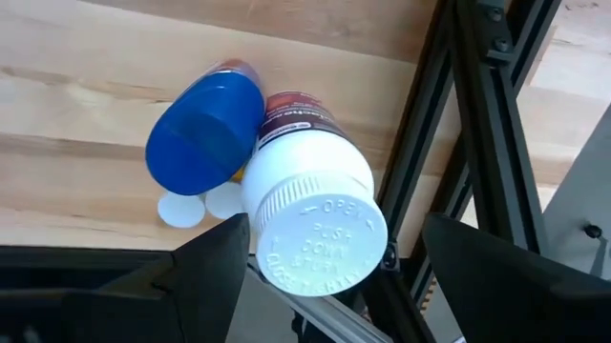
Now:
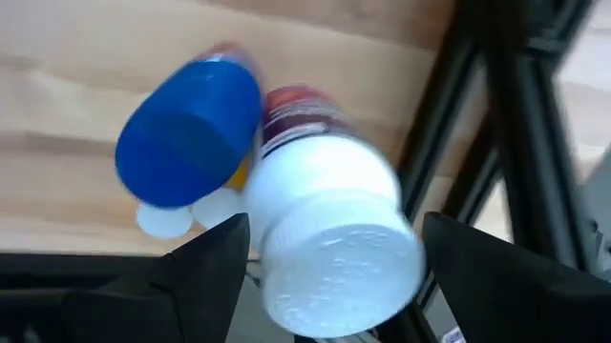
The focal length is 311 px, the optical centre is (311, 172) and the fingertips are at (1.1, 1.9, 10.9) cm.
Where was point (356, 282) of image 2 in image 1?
[333, 245]
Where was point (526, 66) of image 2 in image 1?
[487, 74]
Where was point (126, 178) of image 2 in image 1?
[154, 171]
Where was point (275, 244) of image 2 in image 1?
[265, 212]
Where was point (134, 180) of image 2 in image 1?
[161, 173]
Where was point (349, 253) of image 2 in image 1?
[325, 219]
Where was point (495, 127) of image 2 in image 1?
[466, 127]
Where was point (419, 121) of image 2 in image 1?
[404, 124]
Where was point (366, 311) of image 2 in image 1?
[342, 271]
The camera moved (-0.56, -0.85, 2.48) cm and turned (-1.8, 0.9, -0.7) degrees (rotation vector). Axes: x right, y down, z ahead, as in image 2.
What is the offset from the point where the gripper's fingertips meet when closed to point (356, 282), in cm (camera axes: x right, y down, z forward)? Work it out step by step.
In image 1: (333, 245)
Lens distortion: small
With the camera's turn undone = (333, 245) rotated by (1.8, -0.9, 0.7) degrees = (327, 235)
Shift in y = 235 - 282 = -47 px
Pixels from centre = 235 - 172 = 63 px
Depth = (focal length * move down - pixels from centre * move ahead) / shift = (311 * (-0.85) - 63 * 2.48) / (-47) = (-264.35 - 156.24) / (-47) = -420.59 / (-47) = 8.9 cm
Right of the camera = (x - centre x) * depth / focal length = (356 - 311) * 8.9 / 311 = 1.3 cm
Down from the camera = (y - centre y) * depth / focal length = (282 - 172) * 8.9 / 311 = 3.1 cm
From the fingertips = (right, down, depth) - fingertips = (1.3, 3.1, 8.9) - (1.1, 1.9, 10.9) = (0.2, 1.2, -2.0) cm
Is that point where the fingertips would close? yes
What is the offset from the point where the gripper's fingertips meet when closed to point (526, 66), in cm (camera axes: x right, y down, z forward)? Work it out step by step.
In image 1: (487, 74)
Lens distortion: small
With the camera's turn undone = (487, 74) rotated by (1.8, -0.9, 0.7) degrees = (484, 66)
Shift in x = 484 - 526 = -42 px
Pixels from centre = 484 - 311 = 173 px
Depth = (focal length * move right - pixels from centre * move ahead) / shift = (311 * (-0.56) - 173 * 2.48) / (-42) = (-174.16 - 429.04) / (-42) = -603.2 / (-42) = 14.4 cm
Right of the camera ≈ 10.1 cm
Down from the camera ≈ -5.0 cm
From the fingertips = (right, down, depth) - fingertips = (10.1, -5.0, 14.4) - (1.1, 1.9, 10.9) = (9.0, -6.9, 3.5) cm
Is that point where the fingertips would close? no
